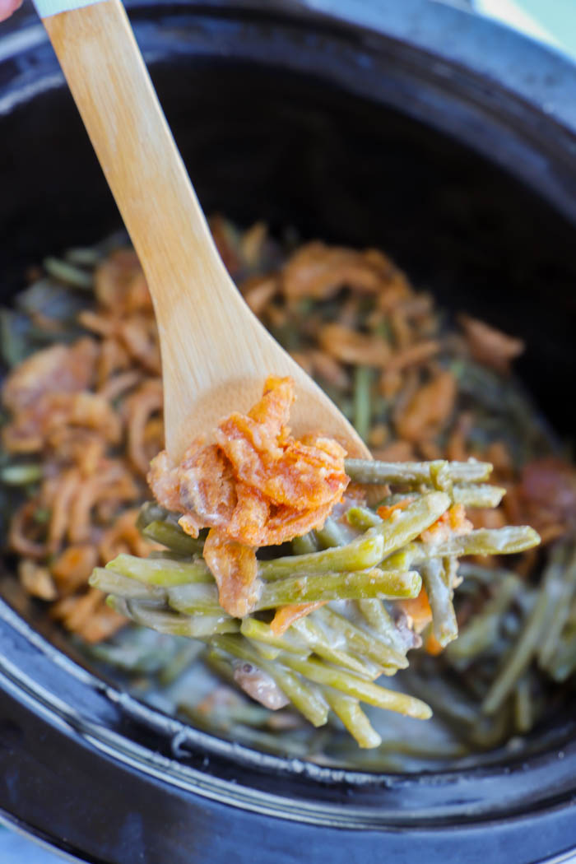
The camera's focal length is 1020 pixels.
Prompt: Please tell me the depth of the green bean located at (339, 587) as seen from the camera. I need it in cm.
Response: Close to 27.2 centimeters.

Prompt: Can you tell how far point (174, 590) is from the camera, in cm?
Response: Estimated at 28.5 centimeters.

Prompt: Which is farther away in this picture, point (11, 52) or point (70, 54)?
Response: The more distant is point (11, 52).

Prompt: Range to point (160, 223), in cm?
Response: Maybe 31.6 centimeters.

